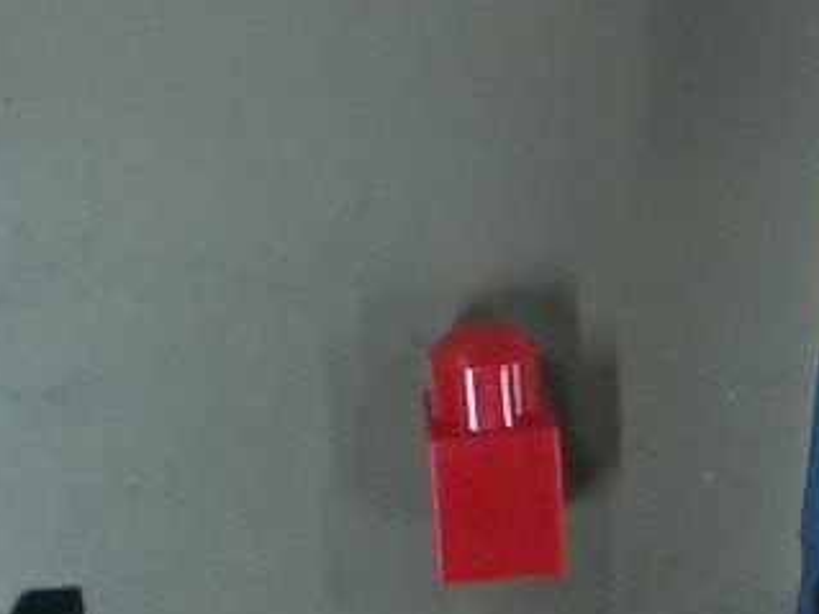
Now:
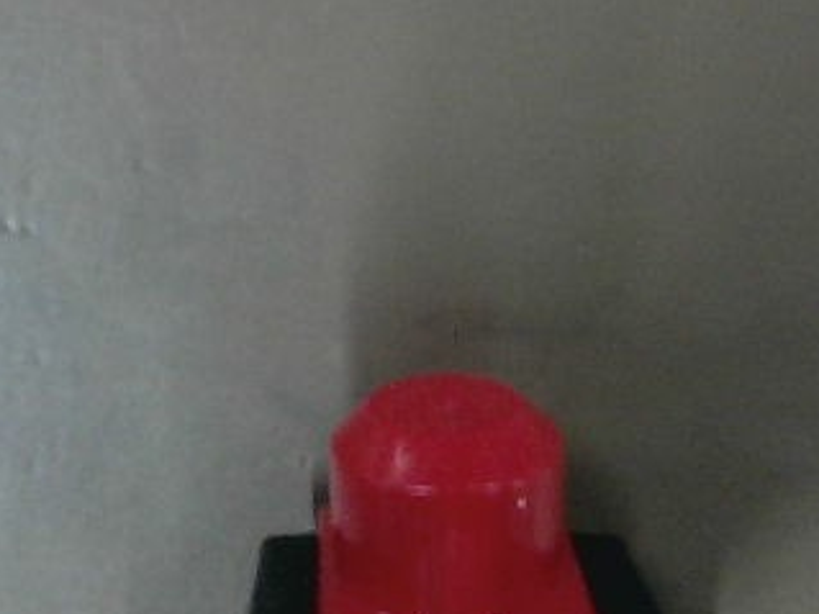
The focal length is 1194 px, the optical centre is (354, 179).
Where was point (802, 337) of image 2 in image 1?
[672, 296]
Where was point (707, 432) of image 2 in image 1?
[627, 346]
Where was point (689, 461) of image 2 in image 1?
[619, 361]
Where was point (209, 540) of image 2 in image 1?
[374, 411]
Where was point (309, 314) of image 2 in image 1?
[425, 291]
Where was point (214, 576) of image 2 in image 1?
[377, 430]
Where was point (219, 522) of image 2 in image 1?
[379, 401]
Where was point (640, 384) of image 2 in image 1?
[593, 322]
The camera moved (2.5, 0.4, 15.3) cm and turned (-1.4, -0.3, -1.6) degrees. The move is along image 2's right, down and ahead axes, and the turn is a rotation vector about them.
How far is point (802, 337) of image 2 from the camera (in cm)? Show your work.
In image 1: (672, 296)
Lens distortion: small
Corrected for the turn = (672, 296) rotated by (1.4, 0.3, 1.6) degrees = (675, 276)
Parallax in x = 675 - 802 = -127 px
Pixels from centre = 675 - 354 = 321 px
Depth = (focal length * move right - pixels from centre * move ahead) / parallax = (1194 * 2.5 - 321 * 15.3) / (-127) = (2985 - 4911.3) / (-127) = -1926.3 / (-127) = 15.2 cm
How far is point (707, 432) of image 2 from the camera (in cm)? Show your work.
In image 1: (627, 346)
Lens distortion: small
Corrected for the turn = (627, 346) rotated by (1.4, 0.3, 1.6) degrees = (628, 324)
Parallax in y = 324 - 432 = -108 px
Pixels from centre = 324 - 179 = 145 px
Depth = (focal length * move down - pixels from centre * move ahead) / parallax = (1194 * 0.4 - 145 * 15.3) / (-108) = (477.6 - 2218.5) / (-108) = -1740.9 / (-108) = 16.1 cm
